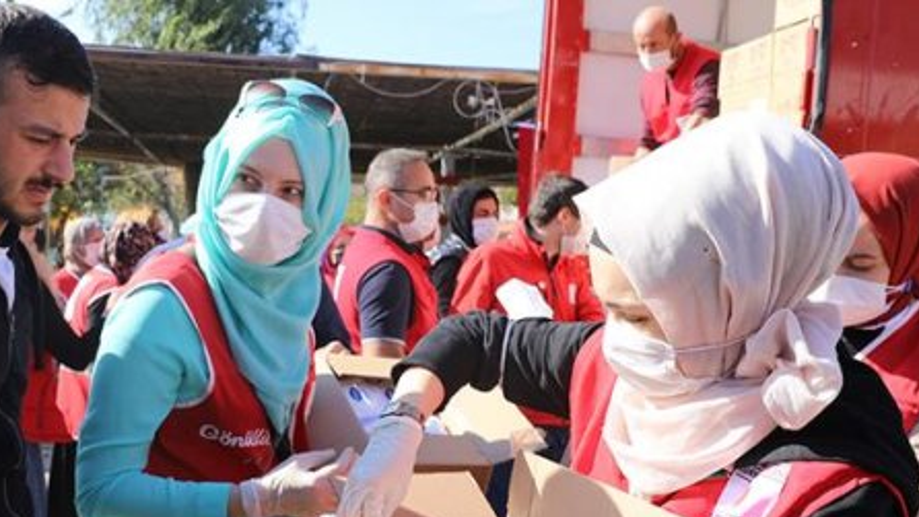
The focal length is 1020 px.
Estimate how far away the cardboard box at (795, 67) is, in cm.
364.3
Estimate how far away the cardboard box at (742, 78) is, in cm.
397.1
